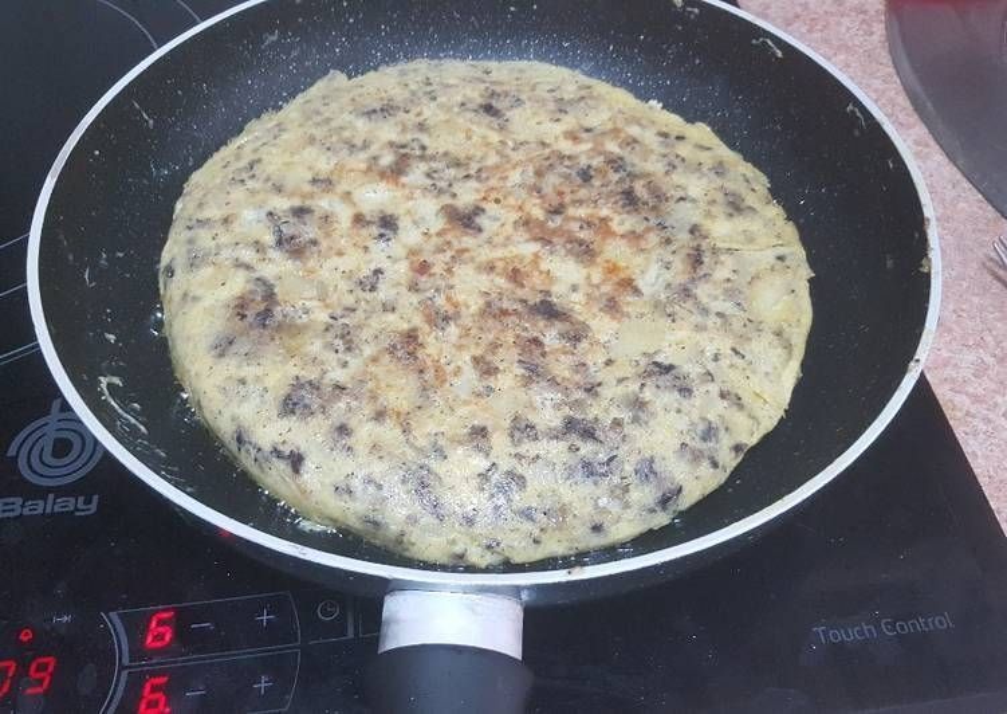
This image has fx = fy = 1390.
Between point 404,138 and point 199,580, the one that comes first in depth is point 199,580.
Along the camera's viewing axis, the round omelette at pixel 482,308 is 43.3 centimeters out.
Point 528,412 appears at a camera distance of 41.1 centimeters.
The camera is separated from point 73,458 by 42.9 centimeters.
